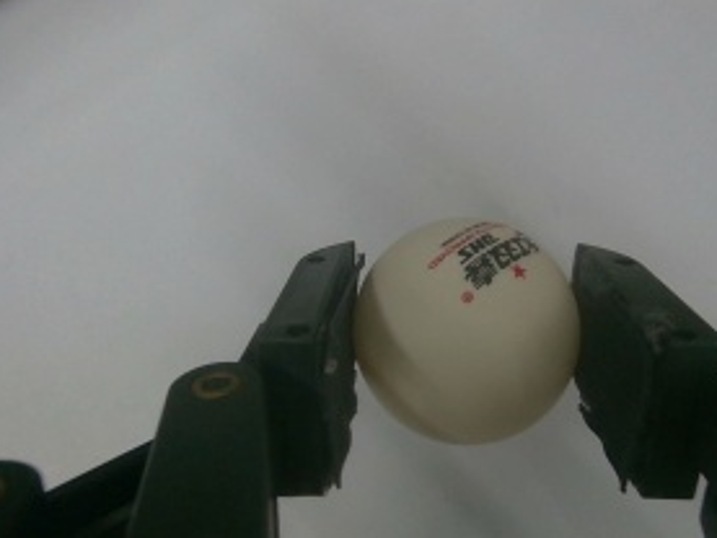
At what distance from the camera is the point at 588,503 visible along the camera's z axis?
0.538ft

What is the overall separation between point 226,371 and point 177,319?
0.119 metres

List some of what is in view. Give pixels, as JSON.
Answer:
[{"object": "cream ping-pong ball", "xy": [464, 332]}]

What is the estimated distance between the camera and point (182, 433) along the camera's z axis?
0.062 m

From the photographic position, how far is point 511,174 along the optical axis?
0.654 ft

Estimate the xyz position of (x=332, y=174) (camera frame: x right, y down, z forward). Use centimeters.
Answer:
(-0.9, -3.4, 20.1)

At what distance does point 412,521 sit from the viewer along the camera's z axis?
16.4 centimetres

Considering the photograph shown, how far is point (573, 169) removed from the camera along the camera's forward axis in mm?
200

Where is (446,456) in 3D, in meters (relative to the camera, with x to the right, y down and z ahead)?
(0.027, 0.057, 0.170)

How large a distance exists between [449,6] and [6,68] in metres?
0.170

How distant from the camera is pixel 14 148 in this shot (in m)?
0.207

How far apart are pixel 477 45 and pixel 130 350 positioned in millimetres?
168

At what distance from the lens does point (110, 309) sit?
0.187 meters

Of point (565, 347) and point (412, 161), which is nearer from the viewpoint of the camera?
point (565, 347)

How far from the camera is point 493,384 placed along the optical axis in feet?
0.258

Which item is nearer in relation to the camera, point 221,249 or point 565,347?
point 565,347

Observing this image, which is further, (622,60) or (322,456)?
(622,60)
